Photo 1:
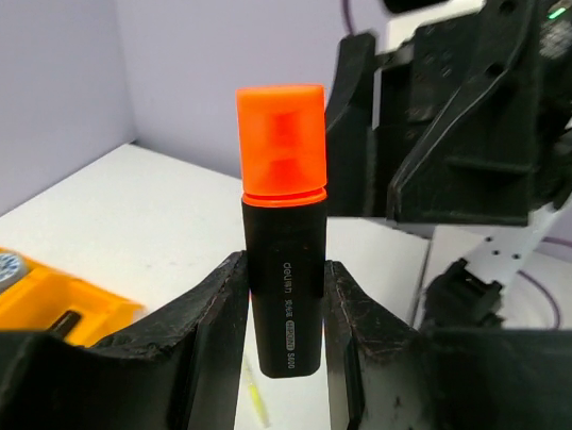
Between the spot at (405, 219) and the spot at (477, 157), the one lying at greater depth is the spot at (477, 157).
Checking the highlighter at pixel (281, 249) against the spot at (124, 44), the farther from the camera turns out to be the spot at (124, 44).
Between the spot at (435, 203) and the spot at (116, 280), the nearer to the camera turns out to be the spot at (435, 203).
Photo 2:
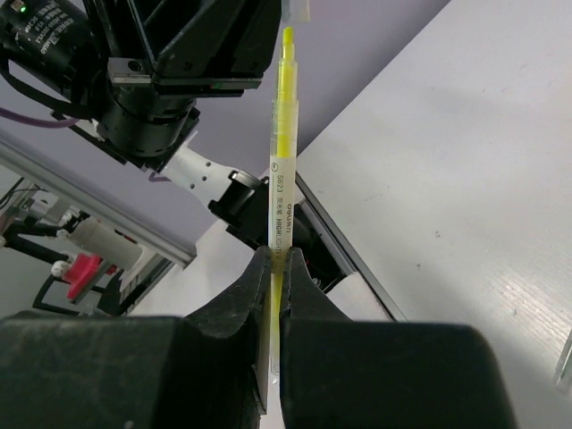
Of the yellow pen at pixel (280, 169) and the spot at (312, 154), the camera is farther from the spot at (312, 154).
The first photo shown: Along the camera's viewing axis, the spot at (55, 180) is 82 centimetres out.
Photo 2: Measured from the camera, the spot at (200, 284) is 68 centimetres away.
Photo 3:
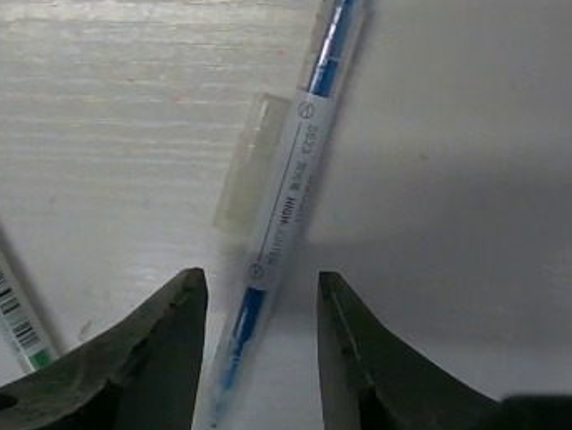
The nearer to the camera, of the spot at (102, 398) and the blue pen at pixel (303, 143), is the spot at (102, 398).
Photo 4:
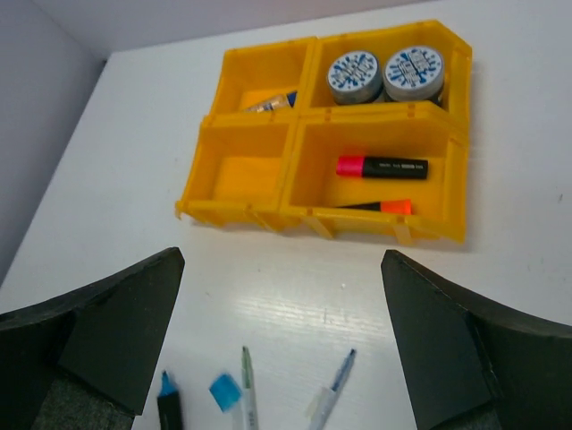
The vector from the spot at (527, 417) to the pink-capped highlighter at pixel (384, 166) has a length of 36 centimetres.
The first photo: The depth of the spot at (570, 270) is 72 centimetres.
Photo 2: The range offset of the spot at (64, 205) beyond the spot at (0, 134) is 24 centimetres.
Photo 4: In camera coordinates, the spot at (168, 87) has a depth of 64 centimetres.
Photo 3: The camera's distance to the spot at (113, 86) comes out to 15 centimetres.
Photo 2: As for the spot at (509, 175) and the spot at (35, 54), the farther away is the spot at (509, 175).
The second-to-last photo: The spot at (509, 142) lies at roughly 15 centimetres from the camera.
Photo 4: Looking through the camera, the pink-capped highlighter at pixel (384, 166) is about 41 centimetres away.
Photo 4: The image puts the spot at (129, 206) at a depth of 56 centimetres.
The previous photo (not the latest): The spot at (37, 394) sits 8 centimetres from the camera.
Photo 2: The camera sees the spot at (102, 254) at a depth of 101 centimetres.
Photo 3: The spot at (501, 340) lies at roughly 16 centimetres from the camera.
